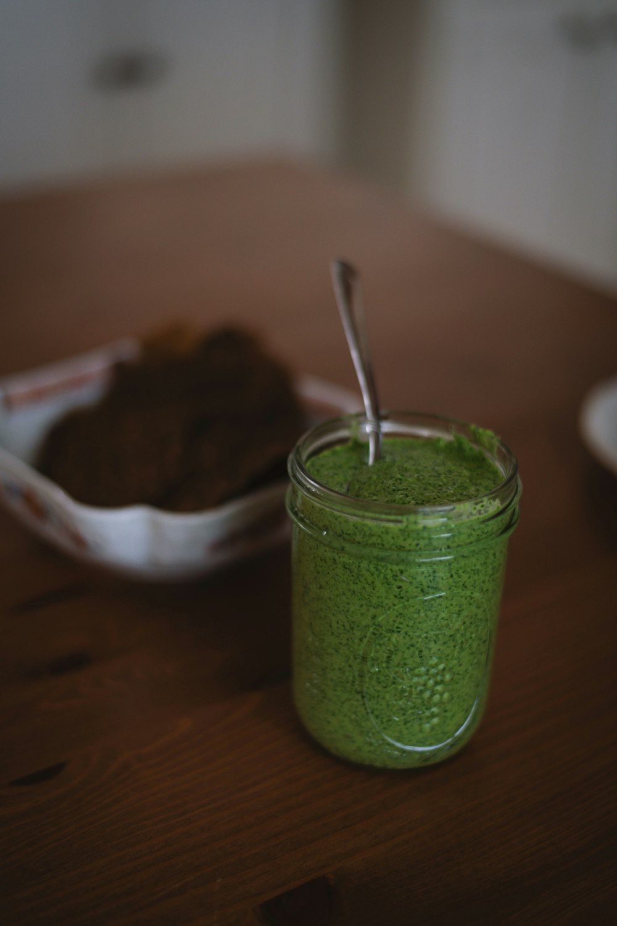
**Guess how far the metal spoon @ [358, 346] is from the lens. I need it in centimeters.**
It's roughly 52.8 cm from the lens.

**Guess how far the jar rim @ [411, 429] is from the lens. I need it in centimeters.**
It's roughly 50.8 cm from the lens.

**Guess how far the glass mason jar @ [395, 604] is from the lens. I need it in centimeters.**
It's roughly 45.5 cm from the lens.

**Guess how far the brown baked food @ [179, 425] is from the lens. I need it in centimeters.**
It's roughly 59.8 cm from the lens.

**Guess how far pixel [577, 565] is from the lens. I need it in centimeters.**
It's roughly 60.8 cm from the lens.

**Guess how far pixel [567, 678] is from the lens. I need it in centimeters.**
It's roughly 54.2 cm from the lens.

